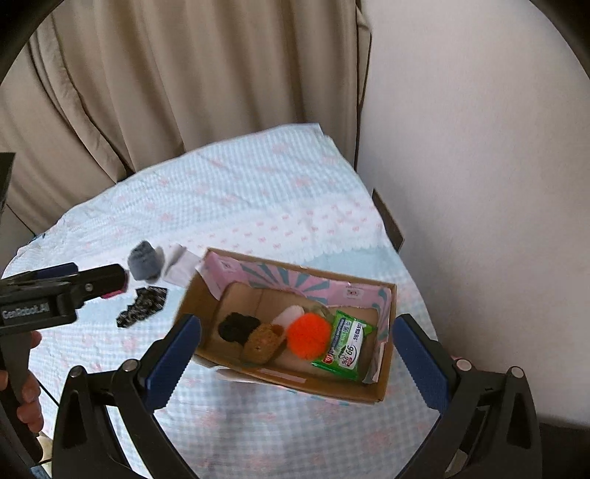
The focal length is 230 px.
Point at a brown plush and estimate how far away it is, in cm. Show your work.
Position in the image: (262, 343)
Endpoints: (248, 336), (277, 351)
Size in the image = √((277 − 248)² + (351 − 336)²) = 33 px
Physical size ≈ 4.9 cm
Depth = focal length × physical size ÷ size in the image = 230 × 4.9 ÷ 33 = 34.2 cm
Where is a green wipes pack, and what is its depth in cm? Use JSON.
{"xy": [344, 344], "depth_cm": 31.0}
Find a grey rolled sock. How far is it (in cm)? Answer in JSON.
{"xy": [145, 259], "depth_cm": 42.8}
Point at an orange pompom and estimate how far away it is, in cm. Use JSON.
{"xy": [307, 335], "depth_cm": 31.6}
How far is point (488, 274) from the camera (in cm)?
31.5
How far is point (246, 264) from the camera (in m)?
0.36
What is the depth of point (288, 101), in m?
0.71
